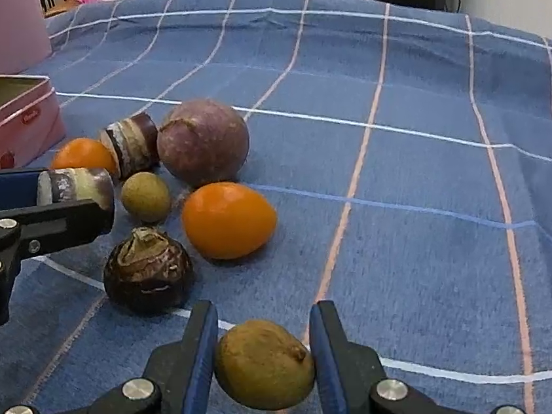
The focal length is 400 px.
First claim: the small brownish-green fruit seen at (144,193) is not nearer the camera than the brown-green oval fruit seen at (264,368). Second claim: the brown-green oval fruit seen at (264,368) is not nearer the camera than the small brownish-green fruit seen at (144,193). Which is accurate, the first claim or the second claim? the first claim
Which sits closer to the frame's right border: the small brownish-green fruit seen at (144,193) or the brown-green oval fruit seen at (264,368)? the brown-green oval fruit
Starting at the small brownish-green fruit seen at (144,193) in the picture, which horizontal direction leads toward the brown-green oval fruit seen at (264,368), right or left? right
